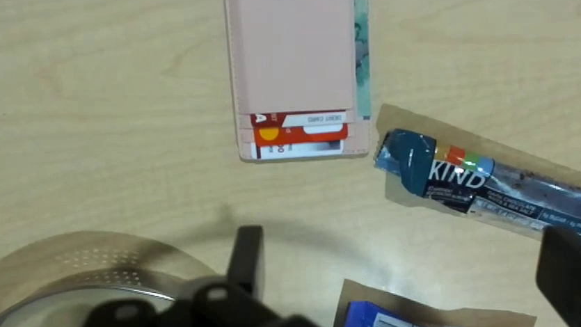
The estimated depth of point (99, 175) from the camera is 0.309 metres.
The z-distance from the camera to point (342, 51) is 0.283 metres.
Comparing point (316, 45) and point (130, 312), the more distant object is point (316, 45).
The camera depth at point (328, 239) is 0.321 metres.
From the viewpoint of this photo, point (359, 121) is 0.294 metres away.
From the lens, point (323, 213) is about 0.317 metres away.
